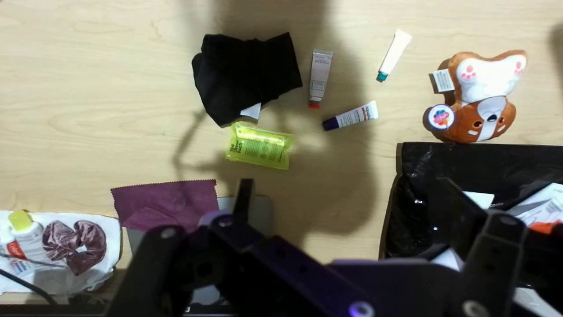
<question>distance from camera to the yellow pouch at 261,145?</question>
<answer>Estimated at 48 centimetres.</answer>
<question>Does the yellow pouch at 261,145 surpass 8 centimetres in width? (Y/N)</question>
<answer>N</answer>
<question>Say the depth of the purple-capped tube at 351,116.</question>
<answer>That's 47 centimetres.</answer>
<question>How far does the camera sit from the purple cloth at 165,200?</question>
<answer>That's 52 centimetres.</answer>
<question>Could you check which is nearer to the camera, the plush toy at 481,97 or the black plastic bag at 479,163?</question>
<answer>the plush toy</answer>
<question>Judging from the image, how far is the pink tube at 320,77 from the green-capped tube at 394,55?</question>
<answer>~11 centimetres</answer>
